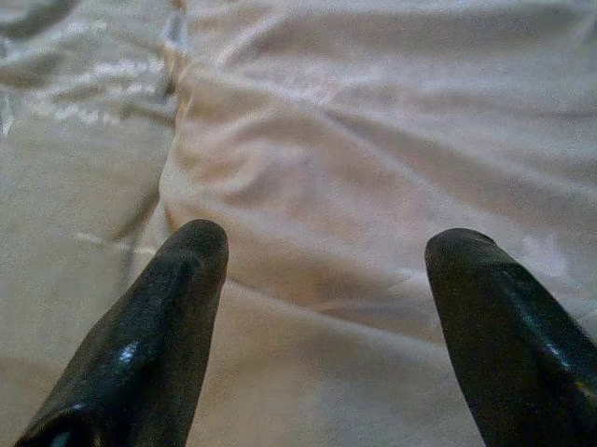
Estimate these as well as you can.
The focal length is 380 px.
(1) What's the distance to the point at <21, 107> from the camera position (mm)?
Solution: roughly 275 millimeters
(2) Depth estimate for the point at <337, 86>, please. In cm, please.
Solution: roughly 21.0 centimeters
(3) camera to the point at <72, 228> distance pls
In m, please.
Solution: roughly 0.249 meters
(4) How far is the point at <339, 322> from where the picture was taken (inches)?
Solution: roughly 6.0 inches
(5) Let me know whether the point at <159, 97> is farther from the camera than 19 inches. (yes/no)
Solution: no
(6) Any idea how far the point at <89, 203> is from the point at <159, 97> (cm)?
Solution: roughly 10.4 centimeters
